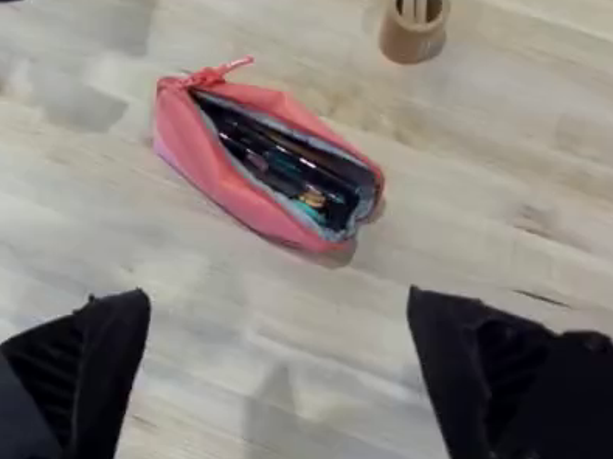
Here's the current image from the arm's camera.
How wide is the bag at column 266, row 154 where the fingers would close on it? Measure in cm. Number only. 11.7
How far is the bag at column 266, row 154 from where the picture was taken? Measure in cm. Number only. 51.8
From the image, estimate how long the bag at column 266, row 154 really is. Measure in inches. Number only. 8.4
